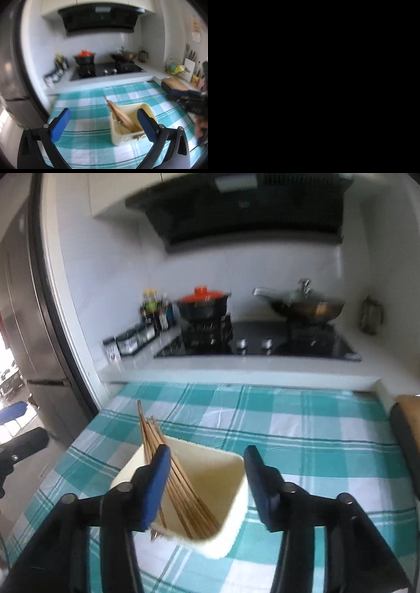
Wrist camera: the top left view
Give the 3D distance separating the cream square utensil holder @ (131, 125) and the teal checked tablecloth @ (89, 104).
0.296 m
Distance, the surface at (81, 134) to the surface at (93, 148)?
0.090 m
Which is farther out, the teal checked tablecloth @ (89, 104) or the surface at (145, 50)?
The surface at (145, 50)
Which lies at a shorter distance from the camera: the surface at (107, 112) or the cream square utensil holder @ (131, 125)?
The cream square utensil holder @ (131, 125)
Which is the more distant of the surface at (125, 97) and the surface at (93, 148)?
The surface at (125, 97)
please estimate depth for the surface at (87, 29)
0.769 m
